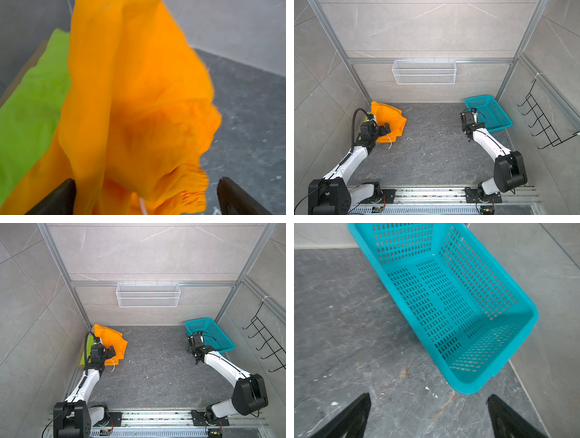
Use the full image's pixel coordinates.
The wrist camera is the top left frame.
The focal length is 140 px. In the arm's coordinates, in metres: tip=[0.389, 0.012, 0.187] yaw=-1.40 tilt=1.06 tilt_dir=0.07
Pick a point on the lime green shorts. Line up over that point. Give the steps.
Lime green shorts: at (14, 129)
Where the gripper would land: (128, 202)
Error right in the picture ≈ -0.148 m
Error up in the picture ≈ 0.069 m
Picture right, in the arm's axes = (cos(yaw), sin(yaw)) = (cos(-1.40), sin(-1.40)) = (0.170, -0.985)
Picture up, in the arm's axes = (-sin(yaw), cos(yaw)) = (0.985, 0.170)
Move = error right × picture right + error up × picture up = -0.148 × (0.170, -0.985) + 0.069 × (0.985, 0.170) = (0.043, 0.158) m
Goal = tip + move = (0.389, 0.012) + (0.043, 0.158) = (0.432, 0.170) m
Length of the move = √(0.043² + 0.158²) = 0.164 m
Already lined up (within 0.02 m)? 0.164 ≥ 0.02, so no
